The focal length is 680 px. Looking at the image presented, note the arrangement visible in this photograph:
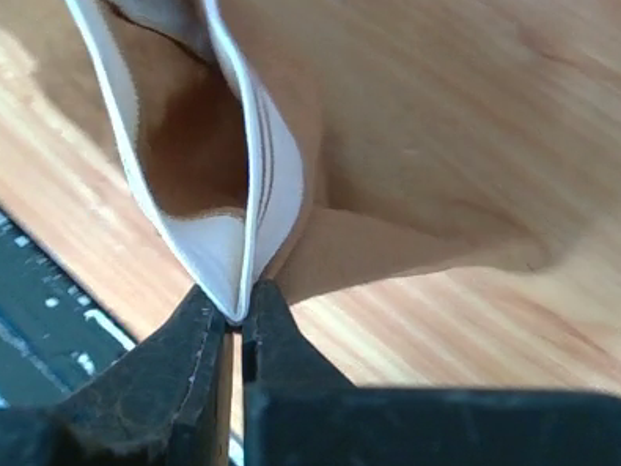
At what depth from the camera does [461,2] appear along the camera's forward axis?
10.63 inches

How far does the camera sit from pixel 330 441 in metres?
0.033

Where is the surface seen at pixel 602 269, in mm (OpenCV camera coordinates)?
(114, 14, 271)

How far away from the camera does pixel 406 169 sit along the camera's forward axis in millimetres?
295

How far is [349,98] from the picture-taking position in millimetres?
297

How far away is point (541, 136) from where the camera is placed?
269mm

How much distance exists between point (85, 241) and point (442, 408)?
0.382 m

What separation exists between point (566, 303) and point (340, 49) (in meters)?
0.142

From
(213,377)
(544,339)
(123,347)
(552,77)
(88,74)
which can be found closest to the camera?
(213,377)

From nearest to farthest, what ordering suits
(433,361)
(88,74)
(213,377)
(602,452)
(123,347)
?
(602,452), (213,377), (433,361), (88,74), (123,347)

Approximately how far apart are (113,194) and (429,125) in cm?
18.4

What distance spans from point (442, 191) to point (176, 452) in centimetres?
24.3

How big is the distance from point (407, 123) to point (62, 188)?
0.214m

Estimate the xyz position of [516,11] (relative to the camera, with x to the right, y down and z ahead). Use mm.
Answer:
(79, -86, 262)

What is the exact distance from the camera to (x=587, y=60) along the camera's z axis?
25.6 cm

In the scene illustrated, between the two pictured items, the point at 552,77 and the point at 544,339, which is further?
the point at 544,339

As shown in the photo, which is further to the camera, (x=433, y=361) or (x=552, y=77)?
(x=433, y=361)

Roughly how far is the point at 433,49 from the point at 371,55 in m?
0.027

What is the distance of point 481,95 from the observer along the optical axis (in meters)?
0.274

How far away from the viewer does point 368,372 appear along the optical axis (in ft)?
1.074

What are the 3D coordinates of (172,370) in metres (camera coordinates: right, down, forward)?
(-0.019, 0.018, 0.090)

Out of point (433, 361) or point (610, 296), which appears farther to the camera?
point (433, 361)

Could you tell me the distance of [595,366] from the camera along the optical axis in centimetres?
28.1
